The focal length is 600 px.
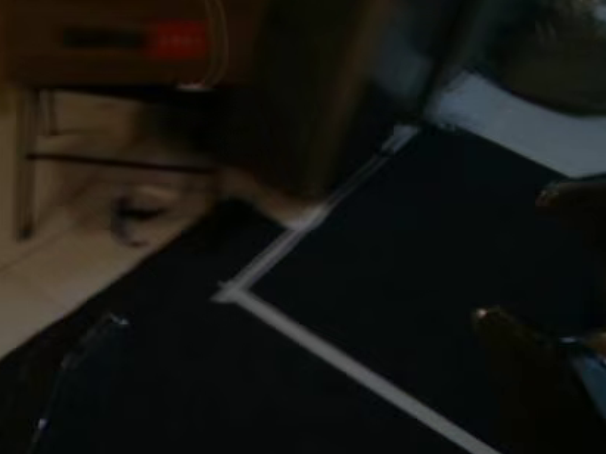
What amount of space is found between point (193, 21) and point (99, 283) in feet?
1.706

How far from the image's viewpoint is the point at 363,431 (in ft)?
3.306

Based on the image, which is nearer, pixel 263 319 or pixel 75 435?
pixel 75 435

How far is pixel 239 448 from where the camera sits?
36.32 inches

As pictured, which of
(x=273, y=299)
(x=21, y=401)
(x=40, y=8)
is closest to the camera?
(x=21, y=401)

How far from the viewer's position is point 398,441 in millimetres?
1012

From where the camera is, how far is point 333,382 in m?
1.070

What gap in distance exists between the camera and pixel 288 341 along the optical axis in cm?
111.8

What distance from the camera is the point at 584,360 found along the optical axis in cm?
8.5

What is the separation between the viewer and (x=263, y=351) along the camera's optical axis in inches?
42.64

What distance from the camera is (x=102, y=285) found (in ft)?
3.714

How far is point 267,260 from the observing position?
4.189ft

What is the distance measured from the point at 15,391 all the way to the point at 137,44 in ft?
3.146

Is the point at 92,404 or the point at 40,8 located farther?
the point at 40,8

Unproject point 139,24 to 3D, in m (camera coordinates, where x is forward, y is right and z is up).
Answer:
(0.932, -0.257, 0.319)

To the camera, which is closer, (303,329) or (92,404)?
(92,404)

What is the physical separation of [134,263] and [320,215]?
468 millimetres

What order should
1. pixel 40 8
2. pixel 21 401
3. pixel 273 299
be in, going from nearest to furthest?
pixel 21 401, pixel 40 8, pixel 273 299

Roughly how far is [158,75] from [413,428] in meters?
0.748

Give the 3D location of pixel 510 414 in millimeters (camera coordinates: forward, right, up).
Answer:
(97, 33, -30)

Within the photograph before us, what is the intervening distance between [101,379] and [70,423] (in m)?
0.012

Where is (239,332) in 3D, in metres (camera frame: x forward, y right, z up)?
(1.103, -0.118, -0.196)
